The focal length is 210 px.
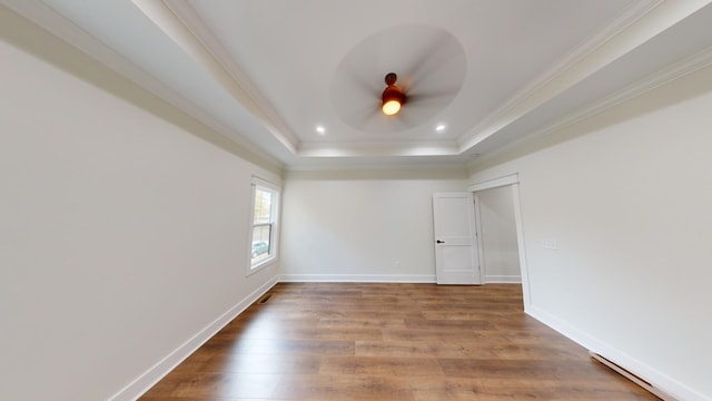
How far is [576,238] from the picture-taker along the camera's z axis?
2377 millimetres

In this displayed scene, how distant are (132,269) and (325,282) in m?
3.23

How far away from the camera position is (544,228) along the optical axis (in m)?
2.78

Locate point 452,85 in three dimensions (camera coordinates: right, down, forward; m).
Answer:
(1.00, -1.19, 2.19)

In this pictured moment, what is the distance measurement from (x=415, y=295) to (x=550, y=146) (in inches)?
116

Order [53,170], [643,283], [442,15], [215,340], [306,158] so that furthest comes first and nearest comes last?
[306,158]
[215,340]
[643,283]
[442,15]
[53,170]

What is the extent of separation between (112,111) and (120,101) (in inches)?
4.2

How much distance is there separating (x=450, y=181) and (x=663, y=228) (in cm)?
304

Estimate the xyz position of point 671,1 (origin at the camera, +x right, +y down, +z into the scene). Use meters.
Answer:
(1.99, -1.25, 1.33)

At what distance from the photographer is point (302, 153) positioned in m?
3.95

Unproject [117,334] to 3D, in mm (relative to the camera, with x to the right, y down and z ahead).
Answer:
(-1695, 952, 1504)

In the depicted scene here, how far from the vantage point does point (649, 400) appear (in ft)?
5.22

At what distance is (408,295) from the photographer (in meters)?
3.72

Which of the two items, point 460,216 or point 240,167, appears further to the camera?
point 460,216

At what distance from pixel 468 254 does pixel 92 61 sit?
214 inches

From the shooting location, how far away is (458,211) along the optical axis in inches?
176

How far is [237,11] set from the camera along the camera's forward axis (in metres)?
1.49

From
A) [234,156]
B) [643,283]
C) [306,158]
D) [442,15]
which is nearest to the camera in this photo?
[442,15]

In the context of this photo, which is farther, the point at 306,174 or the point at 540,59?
the point at 306,174

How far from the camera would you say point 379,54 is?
1.85 meters

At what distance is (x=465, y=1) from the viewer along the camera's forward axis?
1444 millimetres

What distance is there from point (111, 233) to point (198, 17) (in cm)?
165

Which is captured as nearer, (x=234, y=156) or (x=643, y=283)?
(x=643, y=283)
